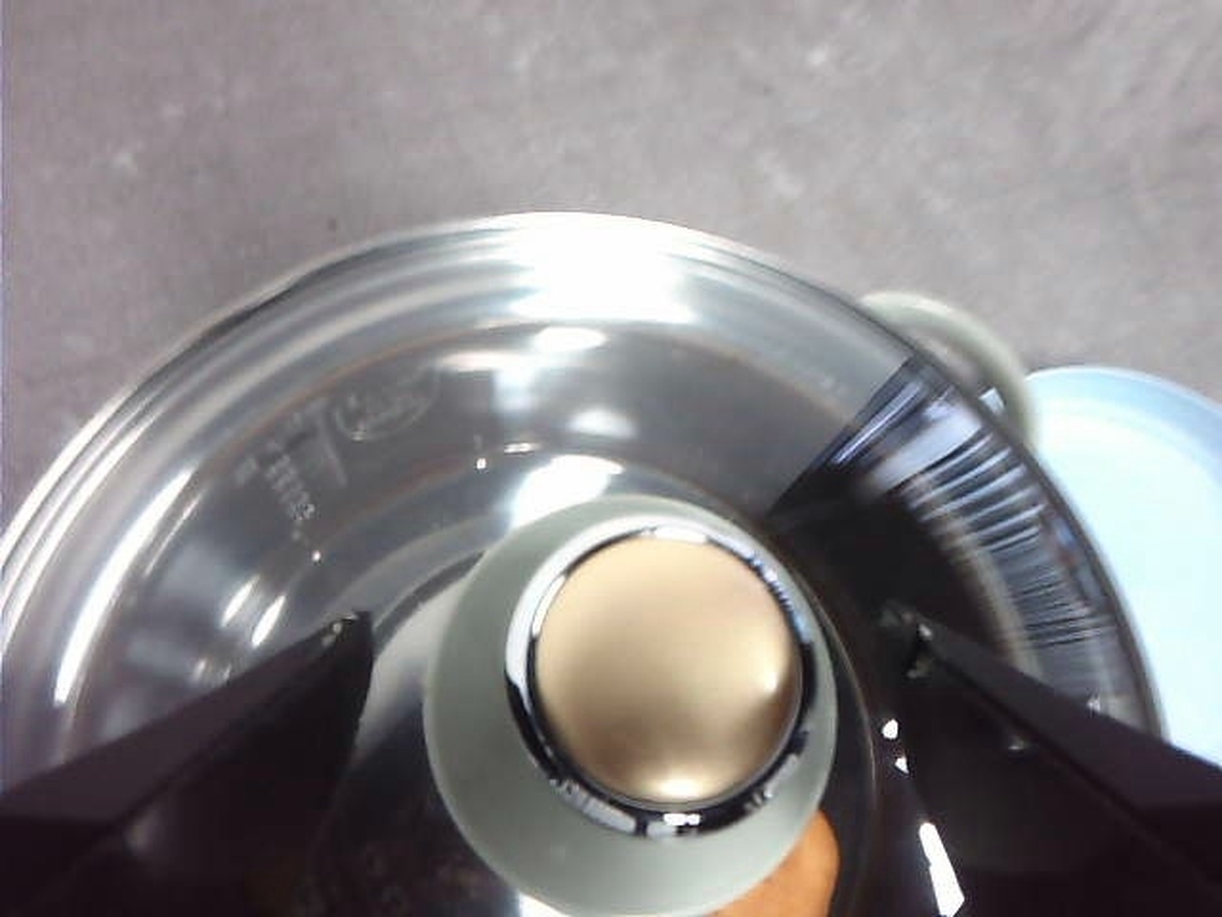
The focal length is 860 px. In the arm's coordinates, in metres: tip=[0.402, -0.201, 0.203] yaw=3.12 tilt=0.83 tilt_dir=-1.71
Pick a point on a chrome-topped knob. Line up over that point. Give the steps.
Chrome-topped knob: pixel (659, 669)
Spot straight below the gripper: (624, 634)
Error right in the picture ≈ 0.004 m
Error up in the picture ≈ -0.007 m
Picture right, in the arm's axes = (cos(yaw), sin(yaw)) = (cos(3.12), sin(3.12)) = (-1.000, 0.022)
Picture up, in the arm's axes = (-sin(yaw), cos(yaw)) = (-0.022, -1.000)
Move = error right × picture right + error up × picture up = 0.004 × (-1.000, 0.022) + (-0.007) × (-0.022, -1.000) = (-0.004, 0.007) m
Target = tip + move = (0.402, -0.201) + (-0.004, 0.007) = (0.398, -0.194) m
Length of the move = √((-0.004)² + 0.007²) = 0.008 m
Lined up already (within 0.02 m)? 0.008 < 0.02, so yes
